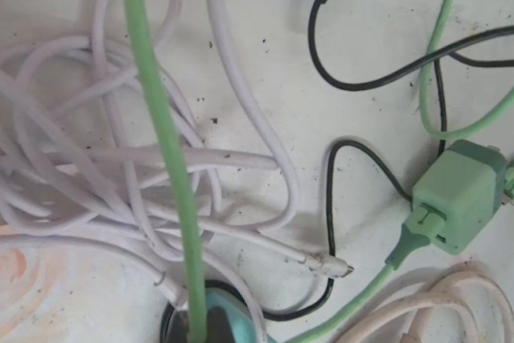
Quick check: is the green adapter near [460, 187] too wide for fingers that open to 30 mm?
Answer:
Yes
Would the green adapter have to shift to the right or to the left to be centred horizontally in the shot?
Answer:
Left
